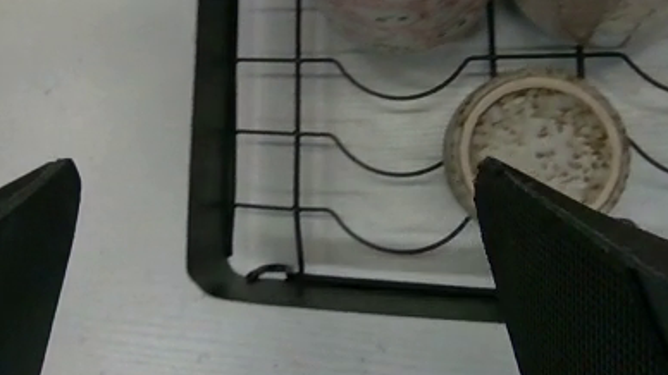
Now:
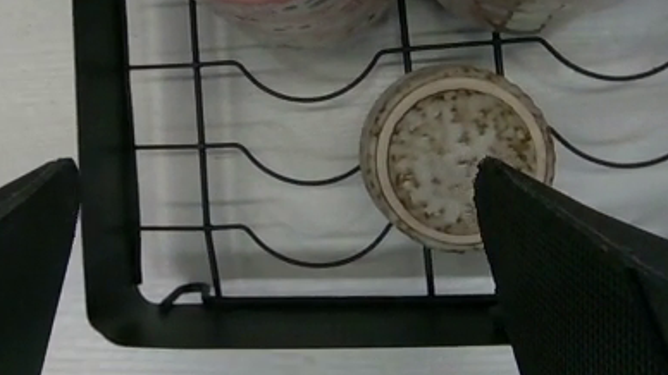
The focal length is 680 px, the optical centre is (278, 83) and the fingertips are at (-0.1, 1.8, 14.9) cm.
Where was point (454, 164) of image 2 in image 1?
[533, 156]
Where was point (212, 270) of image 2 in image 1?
[297, 249]
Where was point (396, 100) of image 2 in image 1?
[482, 94]
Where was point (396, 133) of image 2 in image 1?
[480, 124]
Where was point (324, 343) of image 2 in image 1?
[399, 325]
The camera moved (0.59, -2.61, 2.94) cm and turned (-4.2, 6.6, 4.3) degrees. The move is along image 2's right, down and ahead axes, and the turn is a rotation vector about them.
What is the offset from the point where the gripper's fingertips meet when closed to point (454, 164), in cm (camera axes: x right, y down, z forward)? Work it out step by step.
In image 1: (533, 156)
Lens distortion: small
With the camera's turn undone = (533, 156) rotated by (4.2, -6.6, -4.3) degrees = (449, 89)
Disparity in y = 89 - 164 = -75 px
Pixels from centre = 89 - 83 = 6 px
Depth = (focal length * move down - pixels from centre * move ahead) / disparity = (680 * (-2.61) - 6 * 2.94) / (-75) = (-1774.8 - 17.64) / (-75) = -1792.44 / (-75) = 23.9 cm
Right of the camera = (x - centre x) * depth / focal length = (454 - 278) * 23.9 / 680 = 6.2 cm
Down from the camera = (y - centre y) * depth / focal length = (164 - 83) * 23.9 / 680 = 2.8 cm
From the fingertips = (right, down, depth) - fingertips = (6.2, 2.8, 23.9) - (-0.1, 1.8, 14.9) = (6.3, 1.0, 9.0) cm
Between the fingers? no
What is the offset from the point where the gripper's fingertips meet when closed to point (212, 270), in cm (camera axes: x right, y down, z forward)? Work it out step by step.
In image 1: (297, 249)
Lens distortion: small
With the camera's turn undone = (297, 249) rotated by (4.2, -6.6, -4.3) degrees = (229, 198)
Disparity in y = 198 - 270 = -72 px
Pixels from centre = 198 - 83 = 115 px
Depth = (focal length * move down - pixels from centre * move ahead) / disparity = (680 * (-2.61) - 115 * 2.94) / (-72) = (-1774.8 - 338.1) / (-72) = -2112.9 / (-72) = 29.3 cm
Right of the camera = (x - centre x) * depth / focal length = (212 - 278) * 29.3 / 680 = -2.8 cm
Down from the camera = (y - centre y) * depth / focal length = (270 - 83) * 29.3 / 680 = 8.1 cm
From the fingertips = (right, down, depth) - fingertips = (-2.8, 8.1, 29.3) - (-0.1, 1.8, 14.9) = (-2.7, 6.3, 14.4) cm
Between the fingers? no
